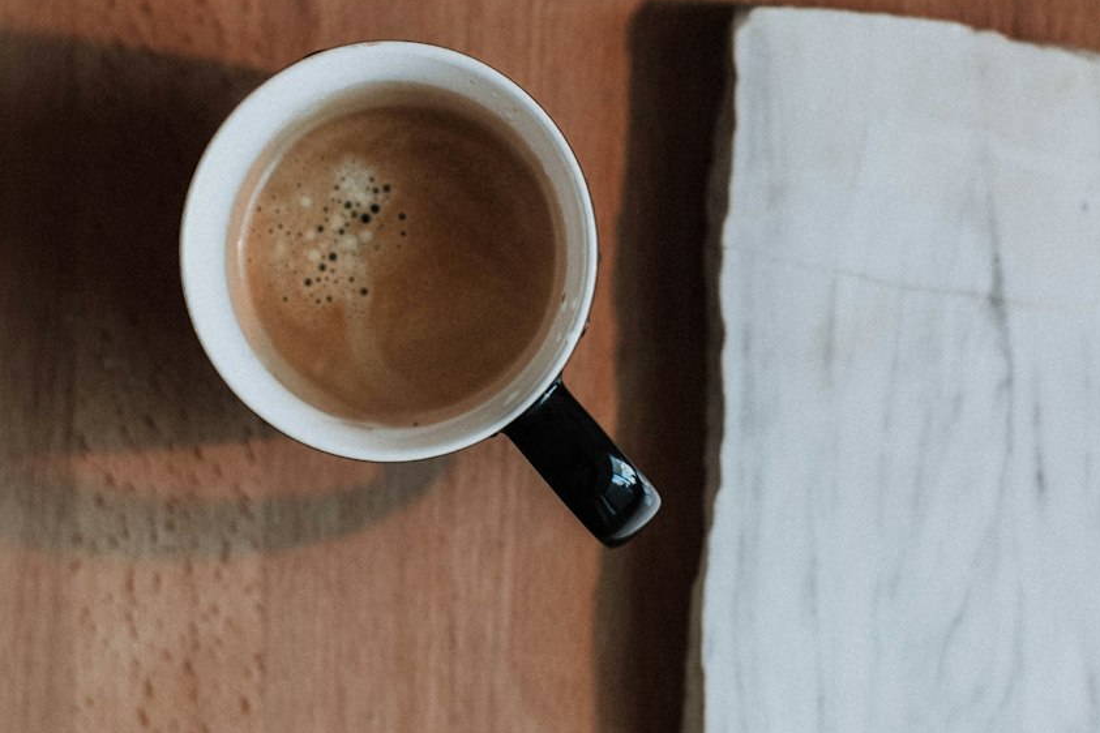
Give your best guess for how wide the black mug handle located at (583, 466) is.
0.014 meters
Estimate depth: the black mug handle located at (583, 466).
0.391 meters
